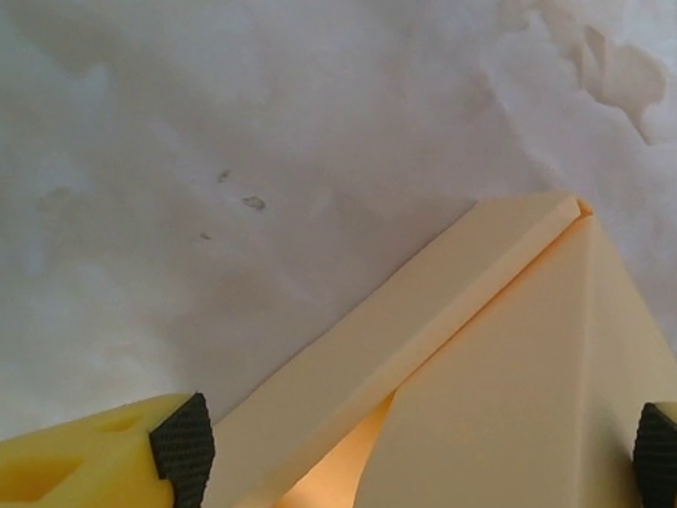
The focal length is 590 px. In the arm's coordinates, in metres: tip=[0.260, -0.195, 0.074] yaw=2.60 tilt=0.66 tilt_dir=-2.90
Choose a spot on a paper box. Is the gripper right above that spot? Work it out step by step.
Paper box: pixel (516, 401)
Where the gripper would land: (363, 385)
Error right in the image ≈ 0.015 m
Error up in the image ≈ 0.003 m
Image right, in the arm's axes = (cos(yaw), sin(yaw)) = (cos(2.60), sin(2.60)) = (-0.857, 0.516)
Image up, in the arm's axes = (-sin(yaw), cos(yaw)) = (-0.516, -0.857)
Move = error right · image right + error up · image up = 0.015 · (-0.857, 0.516) + 0.003 · (-0.516, -0.857) = (-0.014, 0.005) m
Goal = tip + move = (0.260, -0.195) + (-0.014, 0.005) = (0.246, -0.190) m
Distance to move = √((-0.014)² + 0.005²) = 0.015 m
Lined up (within 0.02 m)? 0.015 < 0.02, so yes
